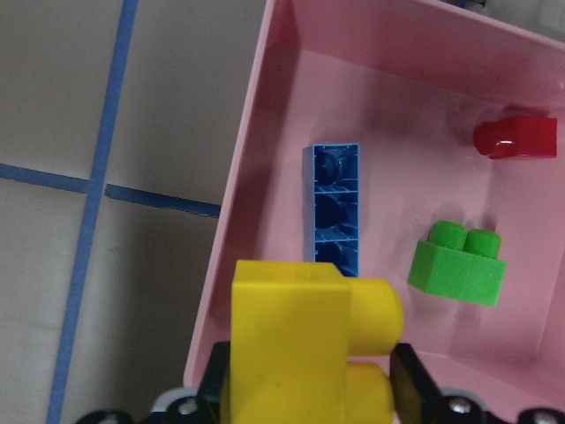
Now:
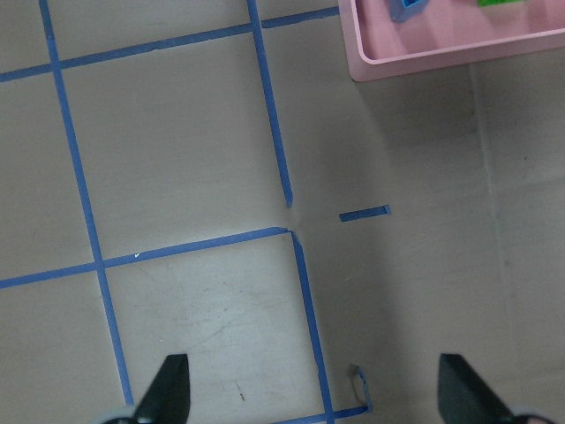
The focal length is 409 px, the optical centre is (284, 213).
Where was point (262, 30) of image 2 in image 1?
[103, 197]
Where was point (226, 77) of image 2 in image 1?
[18, 244]
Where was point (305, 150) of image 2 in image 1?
[104, 390]
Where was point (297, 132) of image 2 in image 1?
[100, 360]
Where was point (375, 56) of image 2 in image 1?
hidden
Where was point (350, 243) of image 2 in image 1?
out of view
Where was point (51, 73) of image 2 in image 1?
out of view
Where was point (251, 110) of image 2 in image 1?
[40, 307]
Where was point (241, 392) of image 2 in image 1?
out of view
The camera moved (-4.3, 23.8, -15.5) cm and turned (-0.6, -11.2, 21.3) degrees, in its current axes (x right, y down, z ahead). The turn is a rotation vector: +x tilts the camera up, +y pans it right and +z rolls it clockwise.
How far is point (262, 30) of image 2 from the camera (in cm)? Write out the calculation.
In image 1: (103, 197)
Lens distortion: small
Without the rotation = (103, 197) rotated by (0.6, 11.2, -21.3) degrees = (196, 242)
Shift in y = 242 - 30 = 212 px
Pixels from centre = 242 - 213 = 29 px
Depth = (focal length * move down - pixels from centre * move ahead) / shift = (409 * 23.8 - 29 * (-15.5)) / 212 = (9734.2 - (-449.5)) / 212 = 10183.7 / 212 = 48.0 cm
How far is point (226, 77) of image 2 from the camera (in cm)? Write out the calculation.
In image 1: (18, 244)
Lens distortion: small
Without the rotation = (18, 244) rotated by (0.6, 11.2, -21.3) degrees = (144, 309)
Shift in y = 309 - 77 = 232 px
Pixels from centre = 309 - 213 = 96 px
Depth = (focal length * move down - pixels from centre * move ahead) / shift = (409 * 23.8 - 96 * (-15.5)) / 232 = (9734.2 - (-1488)) / 232 = 11222.2 / 232 = 48.4 cm
